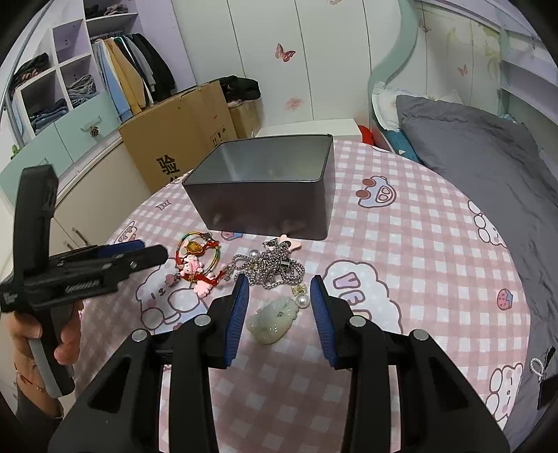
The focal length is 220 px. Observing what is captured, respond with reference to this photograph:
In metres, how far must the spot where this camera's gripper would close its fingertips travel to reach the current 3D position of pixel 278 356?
0.057

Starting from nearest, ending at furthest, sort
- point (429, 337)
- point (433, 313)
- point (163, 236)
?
point (429, 337)
point (433, 313)
point (163, 236)

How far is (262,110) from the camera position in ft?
4.204

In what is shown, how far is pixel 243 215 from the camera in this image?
20.9cm

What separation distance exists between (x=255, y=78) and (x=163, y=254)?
4.440ft

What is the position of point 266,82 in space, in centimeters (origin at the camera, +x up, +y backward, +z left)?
(91.0, -114.0, 7.5)

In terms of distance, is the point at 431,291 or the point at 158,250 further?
the point at 158,250

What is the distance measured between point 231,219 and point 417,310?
0.632 feet

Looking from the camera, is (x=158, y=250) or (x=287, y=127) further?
(x=287, y=127)

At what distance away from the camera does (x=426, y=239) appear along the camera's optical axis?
174mm

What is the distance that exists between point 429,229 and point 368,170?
12.1 cm

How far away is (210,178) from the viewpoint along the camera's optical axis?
0.805 ft

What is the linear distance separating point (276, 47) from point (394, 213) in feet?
4.270

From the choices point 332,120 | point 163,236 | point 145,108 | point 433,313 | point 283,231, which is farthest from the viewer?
point 332,120

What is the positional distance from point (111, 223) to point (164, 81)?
91.5 cm

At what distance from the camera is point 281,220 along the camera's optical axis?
19.8 cm

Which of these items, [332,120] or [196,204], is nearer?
[196,204]

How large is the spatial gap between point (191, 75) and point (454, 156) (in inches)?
59.82

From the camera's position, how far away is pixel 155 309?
7.01 inches

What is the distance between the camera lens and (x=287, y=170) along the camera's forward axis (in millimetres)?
262

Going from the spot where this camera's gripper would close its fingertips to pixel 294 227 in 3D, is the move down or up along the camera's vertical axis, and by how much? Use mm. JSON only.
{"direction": "up", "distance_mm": 36}

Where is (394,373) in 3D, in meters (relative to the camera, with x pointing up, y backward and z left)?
(-0.095, -0.101, -0.075)

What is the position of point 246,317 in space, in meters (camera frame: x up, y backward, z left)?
(-0.073, -0.162, 0.025)

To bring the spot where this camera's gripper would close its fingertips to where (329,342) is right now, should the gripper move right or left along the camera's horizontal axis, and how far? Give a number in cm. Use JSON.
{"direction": "right", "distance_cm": 1.9}

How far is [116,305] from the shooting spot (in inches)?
7.37

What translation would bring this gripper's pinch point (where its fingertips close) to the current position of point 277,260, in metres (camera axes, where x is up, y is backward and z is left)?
(0.006, -0.066, 0.002)

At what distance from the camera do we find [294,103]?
122.4 centimetres
